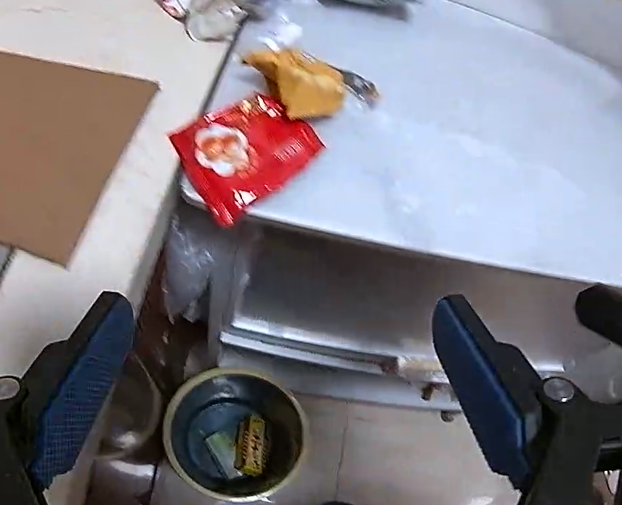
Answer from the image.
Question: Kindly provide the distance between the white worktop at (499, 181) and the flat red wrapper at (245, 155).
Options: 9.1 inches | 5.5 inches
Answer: 9.1 inches

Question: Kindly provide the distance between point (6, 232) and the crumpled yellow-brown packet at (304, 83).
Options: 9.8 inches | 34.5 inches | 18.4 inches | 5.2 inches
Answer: 9.8 inches

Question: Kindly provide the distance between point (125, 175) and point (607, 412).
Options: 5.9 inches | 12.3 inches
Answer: 12.3 inches

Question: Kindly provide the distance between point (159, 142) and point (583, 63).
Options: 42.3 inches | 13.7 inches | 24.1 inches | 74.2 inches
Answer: 24.1 inches

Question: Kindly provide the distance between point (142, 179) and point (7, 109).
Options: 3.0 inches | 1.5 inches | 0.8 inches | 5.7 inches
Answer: 5.7 inches

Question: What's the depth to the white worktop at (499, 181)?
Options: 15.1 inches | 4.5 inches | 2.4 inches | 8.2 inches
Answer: 15.1 inches

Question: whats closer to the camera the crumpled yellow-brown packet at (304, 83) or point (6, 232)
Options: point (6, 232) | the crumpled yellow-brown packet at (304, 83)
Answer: point (6, 232)

